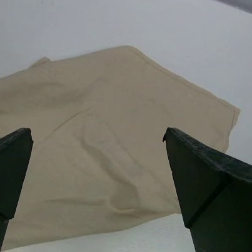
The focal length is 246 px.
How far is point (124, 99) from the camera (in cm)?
44.7
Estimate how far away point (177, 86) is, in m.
0.47
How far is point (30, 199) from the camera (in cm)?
38.1
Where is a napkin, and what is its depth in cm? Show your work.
Pixel: (94, 115)
Edge pixels: (58, 60), (88, 234)
Apparent size = sqrt((88 - 58)**2 + (234 - 60)**2) = 177 px
Actual size ~ 29.8 cm
Distance = focal length * actual size / apparent size = 246 * 29.8 / 177 = 41.4 cm
